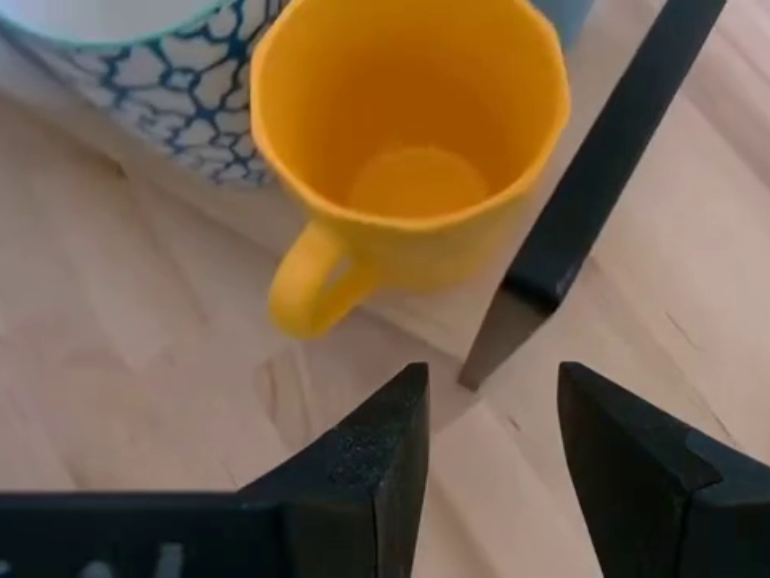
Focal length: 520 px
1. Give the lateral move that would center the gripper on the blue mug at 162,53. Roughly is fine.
10 centimetres left
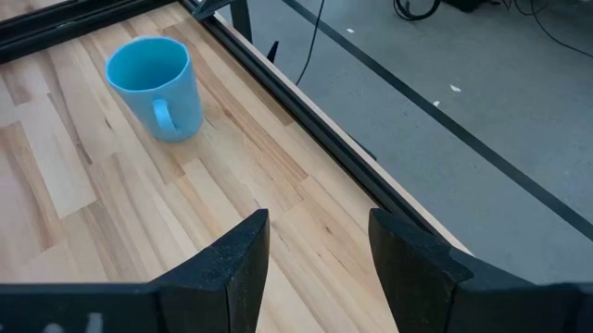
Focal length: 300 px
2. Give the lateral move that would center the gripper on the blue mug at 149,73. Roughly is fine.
19 centimetres left
